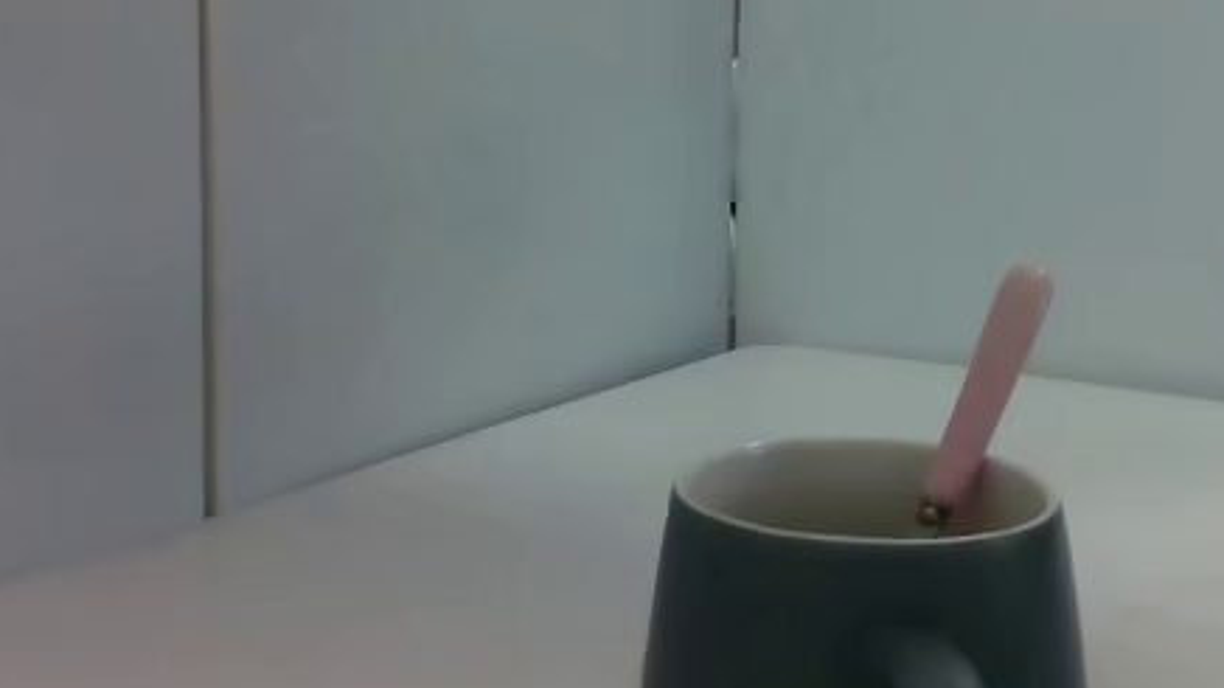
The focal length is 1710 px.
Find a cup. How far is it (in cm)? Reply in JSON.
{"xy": [857, 641], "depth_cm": 29.8}
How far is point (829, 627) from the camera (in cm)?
30.0
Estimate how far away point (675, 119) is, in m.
0.915
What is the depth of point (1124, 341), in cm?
87.6
